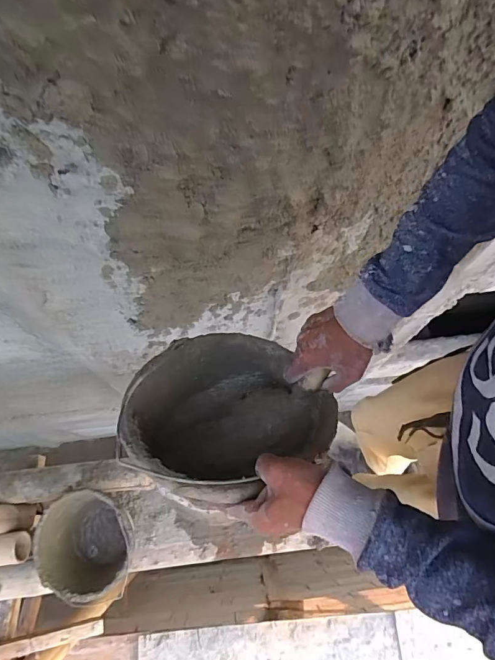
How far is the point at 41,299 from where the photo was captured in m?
0.923

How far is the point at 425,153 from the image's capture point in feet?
2.125

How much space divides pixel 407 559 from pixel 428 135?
567mm

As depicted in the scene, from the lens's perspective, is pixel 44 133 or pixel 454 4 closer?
pixel 454 4

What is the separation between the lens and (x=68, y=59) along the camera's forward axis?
448 mm

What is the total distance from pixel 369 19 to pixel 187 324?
832mm

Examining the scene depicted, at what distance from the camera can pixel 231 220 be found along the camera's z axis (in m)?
0.746

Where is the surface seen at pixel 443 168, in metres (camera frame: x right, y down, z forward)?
(0.182, -0.149, 0.391)

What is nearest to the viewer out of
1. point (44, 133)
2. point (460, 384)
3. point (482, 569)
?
point (482, 569)

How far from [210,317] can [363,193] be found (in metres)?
0.558

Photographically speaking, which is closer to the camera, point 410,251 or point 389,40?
point 410,251

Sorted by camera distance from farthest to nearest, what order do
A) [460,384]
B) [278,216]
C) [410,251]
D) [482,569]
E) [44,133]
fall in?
[278,216] → [44,133] → [410,251] → [460,384] → [482,569]

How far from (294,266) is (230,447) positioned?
1.669 feet

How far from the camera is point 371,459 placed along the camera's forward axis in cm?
91.5

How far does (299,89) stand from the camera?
52.2 centimetres

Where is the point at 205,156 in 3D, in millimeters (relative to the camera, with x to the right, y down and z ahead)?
(-60, -246, 603)

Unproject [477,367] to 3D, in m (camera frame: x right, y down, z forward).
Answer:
(0.188, 0.031, 0.338)

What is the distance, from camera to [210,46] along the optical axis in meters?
0.459

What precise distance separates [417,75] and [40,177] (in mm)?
521

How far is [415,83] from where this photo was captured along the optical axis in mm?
532

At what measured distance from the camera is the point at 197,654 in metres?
1.657

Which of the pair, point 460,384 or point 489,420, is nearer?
point 489,420

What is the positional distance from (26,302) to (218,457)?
643 mm
